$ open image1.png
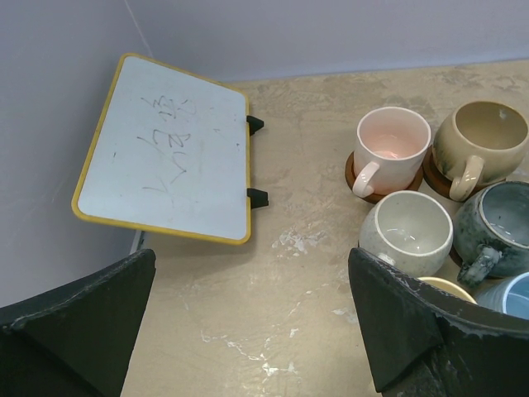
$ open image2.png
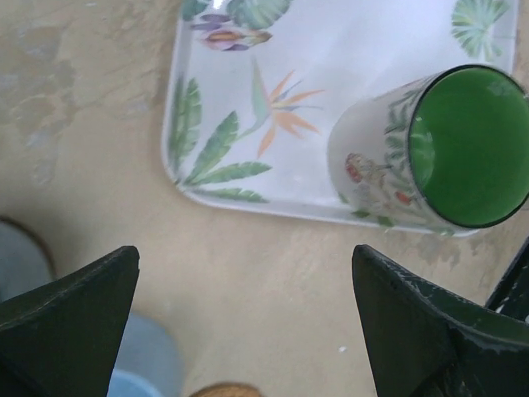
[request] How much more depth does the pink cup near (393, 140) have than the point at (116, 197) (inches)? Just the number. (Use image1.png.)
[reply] 2.7
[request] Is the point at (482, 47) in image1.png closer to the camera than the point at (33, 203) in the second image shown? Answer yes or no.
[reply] no
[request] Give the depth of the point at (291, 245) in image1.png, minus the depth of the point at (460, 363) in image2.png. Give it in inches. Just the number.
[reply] 14.6
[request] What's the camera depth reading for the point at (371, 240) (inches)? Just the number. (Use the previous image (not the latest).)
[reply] 13.5
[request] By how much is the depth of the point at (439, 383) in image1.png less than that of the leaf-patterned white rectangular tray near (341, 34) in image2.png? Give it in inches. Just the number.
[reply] 10.2
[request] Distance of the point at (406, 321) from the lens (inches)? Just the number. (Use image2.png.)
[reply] 3.7
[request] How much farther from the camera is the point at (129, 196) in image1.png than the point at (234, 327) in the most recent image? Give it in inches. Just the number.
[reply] 2.6
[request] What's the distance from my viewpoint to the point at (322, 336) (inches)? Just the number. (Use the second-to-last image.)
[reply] 14.7
